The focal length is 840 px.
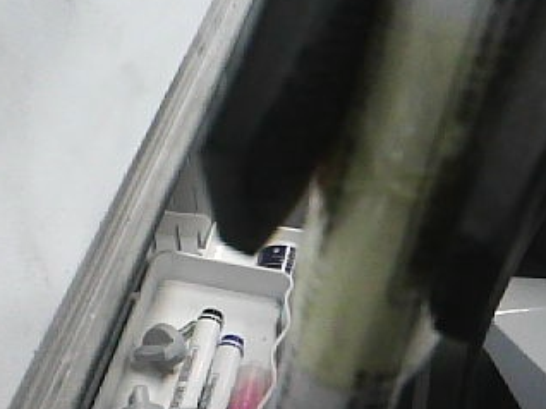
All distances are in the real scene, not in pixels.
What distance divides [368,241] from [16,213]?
8.60 inches

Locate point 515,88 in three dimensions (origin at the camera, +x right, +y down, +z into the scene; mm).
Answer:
(22, -11, 78)

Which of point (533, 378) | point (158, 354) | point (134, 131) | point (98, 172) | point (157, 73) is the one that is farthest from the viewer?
point (158, 354)

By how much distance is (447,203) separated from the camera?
3.35 inches

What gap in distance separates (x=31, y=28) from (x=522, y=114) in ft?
0.914

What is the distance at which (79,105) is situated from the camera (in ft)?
1.072

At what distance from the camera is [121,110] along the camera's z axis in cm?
34.3

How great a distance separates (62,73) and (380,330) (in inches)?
10.22

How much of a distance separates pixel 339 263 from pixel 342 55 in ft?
0.074

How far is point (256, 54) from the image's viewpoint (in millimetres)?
82

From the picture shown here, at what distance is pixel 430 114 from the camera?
0.082m

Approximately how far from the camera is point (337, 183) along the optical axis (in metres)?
0.090

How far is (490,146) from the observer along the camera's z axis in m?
0.077

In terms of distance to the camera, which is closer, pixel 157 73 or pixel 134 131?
pixel 134 131

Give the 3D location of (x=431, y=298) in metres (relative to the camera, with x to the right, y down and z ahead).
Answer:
(0.016, 0.010, 0.087)

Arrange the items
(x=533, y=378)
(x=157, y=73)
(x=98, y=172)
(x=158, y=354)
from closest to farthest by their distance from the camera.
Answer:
(x=98, y=172), (x=157, y=73), (x=533, y=378), (x=158, y=354)

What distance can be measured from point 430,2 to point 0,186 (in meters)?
0.230

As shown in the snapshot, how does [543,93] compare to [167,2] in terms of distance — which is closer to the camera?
[543,93]

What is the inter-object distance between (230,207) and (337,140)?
13 mm

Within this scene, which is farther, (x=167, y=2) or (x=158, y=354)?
(x=158, y=354)

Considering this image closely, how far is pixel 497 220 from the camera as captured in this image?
7.6 centimetres

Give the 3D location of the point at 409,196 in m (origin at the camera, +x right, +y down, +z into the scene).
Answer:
(0.014, -0.001, 0.085)

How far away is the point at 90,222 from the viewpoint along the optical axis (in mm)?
307
